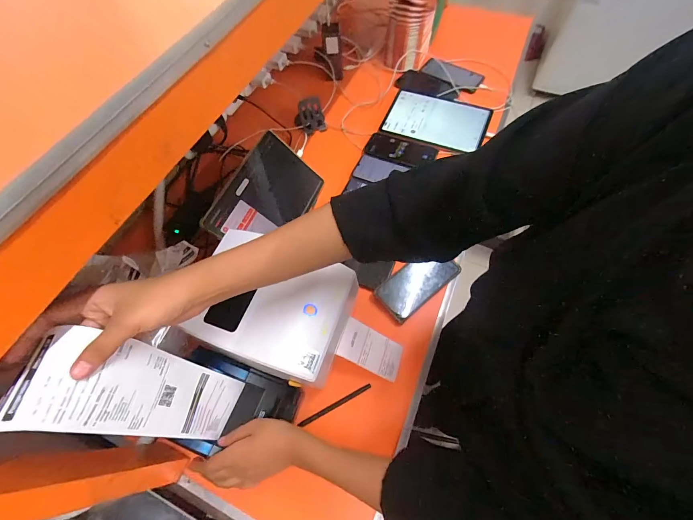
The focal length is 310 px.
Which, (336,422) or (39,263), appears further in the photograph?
(336,422)

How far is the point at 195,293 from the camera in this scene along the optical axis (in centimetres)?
28.5

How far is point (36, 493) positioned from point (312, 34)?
118.0cm

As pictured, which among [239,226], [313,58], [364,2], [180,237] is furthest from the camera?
[364,2]

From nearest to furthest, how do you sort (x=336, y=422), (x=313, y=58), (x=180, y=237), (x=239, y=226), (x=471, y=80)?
(x=336, y=422)
(x=239, y=226)
(x=180, y=237)
(x=471, y=80)
(x=313, y=58)

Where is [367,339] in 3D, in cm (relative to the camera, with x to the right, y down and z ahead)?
(3.4, 13.0, 50.8)

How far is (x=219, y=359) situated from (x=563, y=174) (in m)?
0.469

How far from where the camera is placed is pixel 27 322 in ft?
0.782

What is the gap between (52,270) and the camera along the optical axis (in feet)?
0.806

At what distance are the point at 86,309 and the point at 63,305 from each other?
0.016 meters

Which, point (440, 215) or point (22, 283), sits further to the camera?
point (440, 215)

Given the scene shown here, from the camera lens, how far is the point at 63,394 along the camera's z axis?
0.237 m

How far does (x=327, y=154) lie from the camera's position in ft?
2.890

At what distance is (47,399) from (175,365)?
0.124 meters

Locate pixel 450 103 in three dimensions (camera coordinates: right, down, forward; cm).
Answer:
(28.1, -42.3, 84.2)

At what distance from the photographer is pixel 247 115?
862 millimetres

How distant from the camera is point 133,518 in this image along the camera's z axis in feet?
1.596

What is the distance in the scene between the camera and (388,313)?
591 millimetres

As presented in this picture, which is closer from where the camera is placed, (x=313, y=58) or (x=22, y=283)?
(x=22, y=283)

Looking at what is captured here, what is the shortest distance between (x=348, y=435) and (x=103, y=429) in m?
0.338

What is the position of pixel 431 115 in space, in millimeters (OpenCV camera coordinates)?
(224, -380, 821)

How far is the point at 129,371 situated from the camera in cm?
29.0

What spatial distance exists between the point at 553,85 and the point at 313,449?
2.371 m
